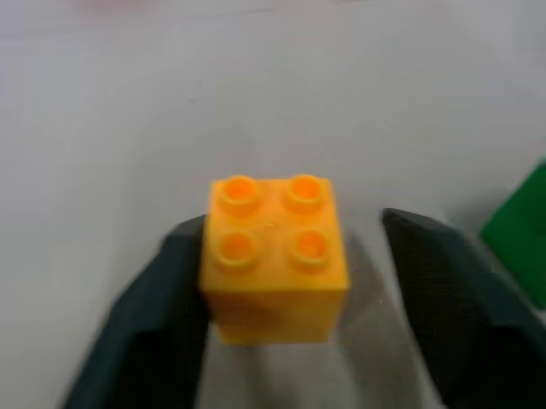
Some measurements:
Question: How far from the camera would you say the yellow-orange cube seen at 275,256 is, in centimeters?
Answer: 7.8 cm

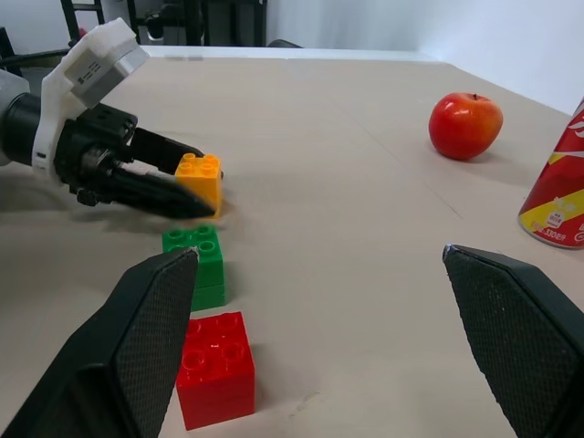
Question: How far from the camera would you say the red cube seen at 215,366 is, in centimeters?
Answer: 15.1 cm

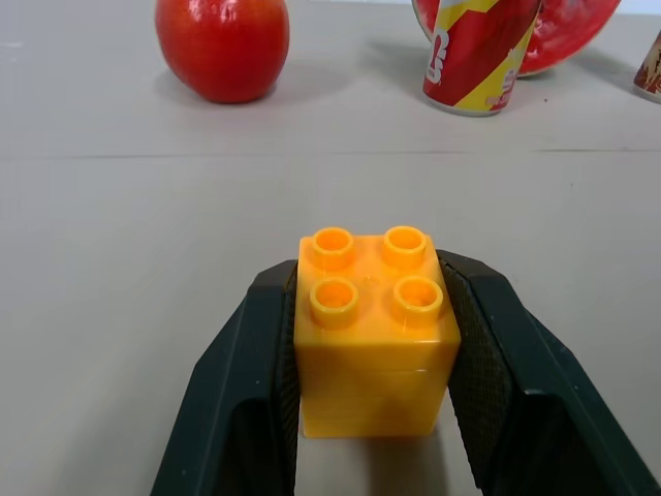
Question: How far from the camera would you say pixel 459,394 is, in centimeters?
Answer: 8.1 cm

